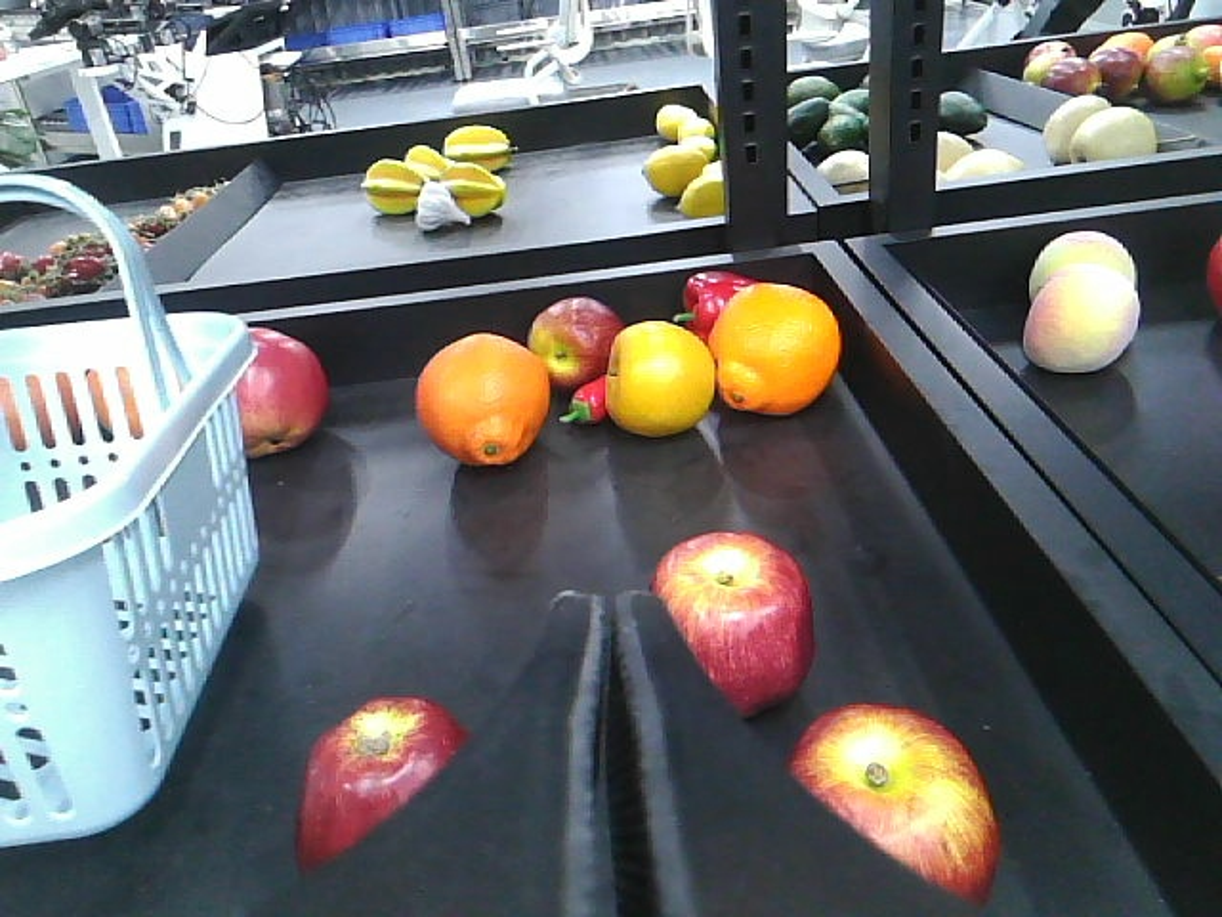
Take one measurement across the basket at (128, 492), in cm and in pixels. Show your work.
Real span: about 25.0 cm
Edges: (128, 234), (128, 814)
Span in pixels = 814 - 234 = 580 px
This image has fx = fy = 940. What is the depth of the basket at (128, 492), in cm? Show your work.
Distance from the camera = focal length * real span / span in pixels = 940 * 25.0 / 580 = 40.5 cm
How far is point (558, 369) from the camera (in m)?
0.732
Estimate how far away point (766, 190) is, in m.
0.807
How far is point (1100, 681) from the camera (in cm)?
37.5
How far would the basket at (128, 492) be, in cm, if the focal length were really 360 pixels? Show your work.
Distance from the camera = focal length * real span / span in pixels = 360 * 25.0 / 580 = 15.5 cm
